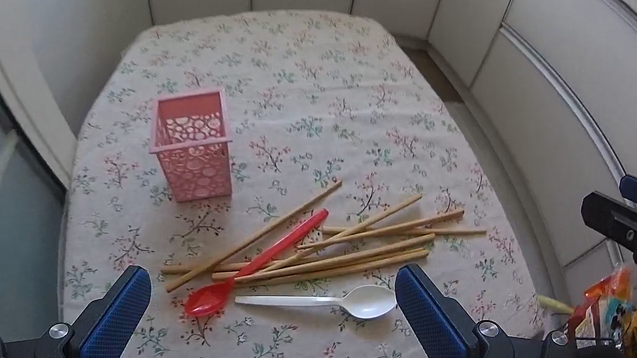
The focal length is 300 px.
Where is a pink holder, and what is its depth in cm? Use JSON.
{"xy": [191, 130], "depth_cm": 33.6}
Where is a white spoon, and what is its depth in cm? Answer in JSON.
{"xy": [367, 301], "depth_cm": 28.0}
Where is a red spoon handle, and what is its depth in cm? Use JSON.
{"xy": [297, 234], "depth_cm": 31.8}
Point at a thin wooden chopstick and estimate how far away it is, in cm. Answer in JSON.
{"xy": [332, 188], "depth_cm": 36.0}
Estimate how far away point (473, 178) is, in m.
0.383
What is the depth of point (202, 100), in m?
0.305
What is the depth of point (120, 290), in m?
0.087
